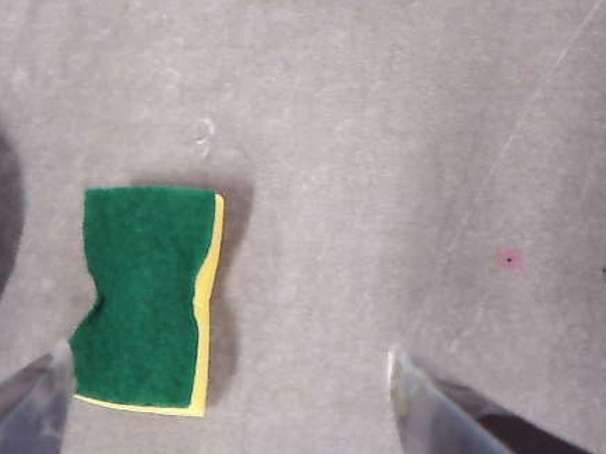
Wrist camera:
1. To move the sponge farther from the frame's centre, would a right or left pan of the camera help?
right
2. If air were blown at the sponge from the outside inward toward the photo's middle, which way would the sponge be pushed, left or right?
right
